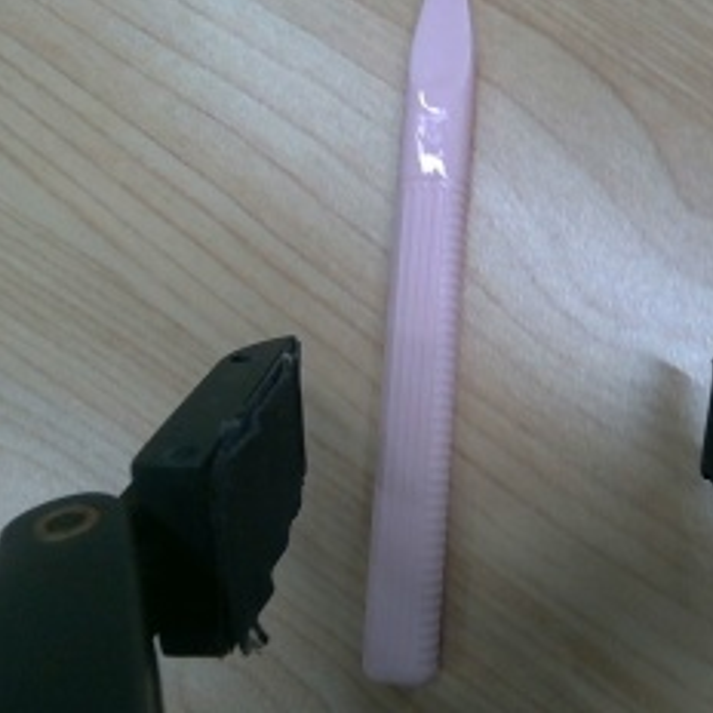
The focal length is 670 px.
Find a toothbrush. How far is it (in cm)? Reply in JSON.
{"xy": [419, 376], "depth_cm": 12.1}
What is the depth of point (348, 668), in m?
0.118
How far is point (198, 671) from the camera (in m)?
0.121
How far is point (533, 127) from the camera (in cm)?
12.5
